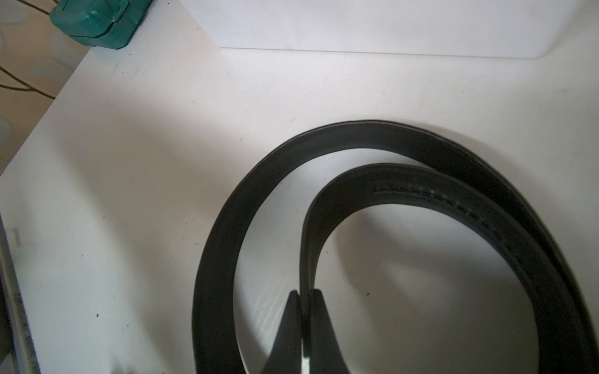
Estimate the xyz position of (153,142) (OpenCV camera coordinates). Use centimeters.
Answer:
(-17.4, -4.6, 24.6)

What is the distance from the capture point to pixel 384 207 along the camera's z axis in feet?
0.457

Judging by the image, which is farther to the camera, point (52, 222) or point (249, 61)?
point (52, 222)

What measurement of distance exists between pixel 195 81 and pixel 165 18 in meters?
0.180

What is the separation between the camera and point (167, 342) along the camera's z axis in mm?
166

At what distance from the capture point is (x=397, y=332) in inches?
4.72

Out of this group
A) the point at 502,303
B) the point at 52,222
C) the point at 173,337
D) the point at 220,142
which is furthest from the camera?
the point at 52,222

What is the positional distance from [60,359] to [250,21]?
0.346m

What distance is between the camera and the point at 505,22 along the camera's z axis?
0.117 metres

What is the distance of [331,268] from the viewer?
14.2 cm

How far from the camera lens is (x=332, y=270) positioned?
141 mm

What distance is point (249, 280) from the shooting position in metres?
0.159

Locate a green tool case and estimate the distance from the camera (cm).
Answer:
(97, 22), 32.3 cm

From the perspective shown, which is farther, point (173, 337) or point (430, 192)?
point (173, 337)

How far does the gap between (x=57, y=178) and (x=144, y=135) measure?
171 millimetres

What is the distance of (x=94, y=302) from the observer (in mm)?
205

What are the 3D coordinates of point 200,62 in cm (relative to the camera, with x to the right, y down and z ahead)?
(-12.5, -14.2, 26.1)

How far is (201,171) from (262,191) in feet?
0.249
